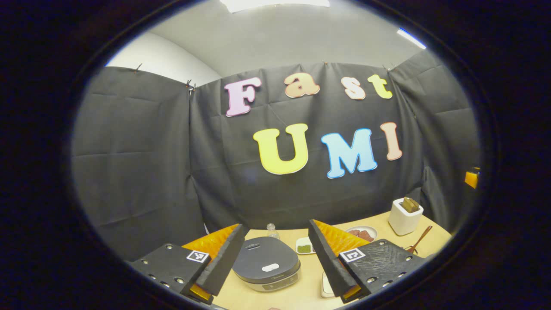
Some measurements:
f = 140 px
The spot at (331, 241) is at a depth of 92 mm.
Relative to the camera, the spot at (353, 173) sits at a depth of 789 mm.
The spot at (292, 187) sits 838 mm from the camera.
The spot at (189, 153) has a depth from the camera of 896 mm.
Comparing the spot at (230, 221) with the spot at (353, 232), the nearer to the camera is the spot at (353, 232).
From the lens, the spot at (288, 141) is about 853 mm away.
